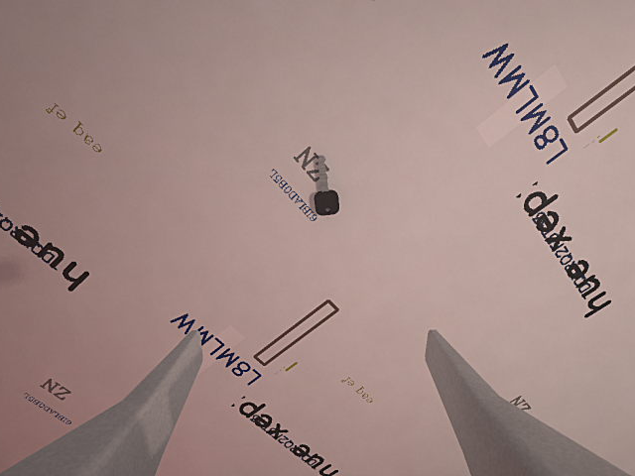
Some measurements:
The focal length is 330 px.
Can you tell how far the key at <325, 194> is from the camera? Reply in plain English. I'd estimate 260 millimetres.
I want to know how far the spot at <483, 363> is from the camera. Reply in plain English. It's 323 millimetres away.
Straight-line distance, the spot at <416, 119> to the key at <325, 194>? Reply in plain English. About 87 millimetres apart.
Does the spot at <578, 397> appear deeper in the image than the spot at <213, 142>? Yes.
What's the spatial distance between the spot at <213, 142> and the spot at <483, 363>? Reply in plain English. I get 317 millimetres.
